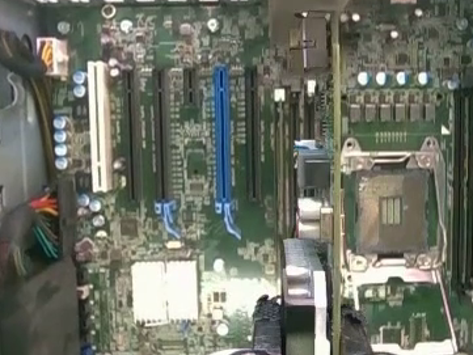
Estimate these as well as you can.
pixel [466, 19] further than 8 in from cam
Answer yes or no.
yes

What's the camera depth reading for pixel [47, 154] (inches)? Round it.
Roughly 14 in.

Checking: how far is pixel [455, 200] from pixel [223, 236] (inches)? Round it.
6 in

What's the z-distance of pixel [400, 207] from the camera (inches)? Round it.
Approximately 14 in.

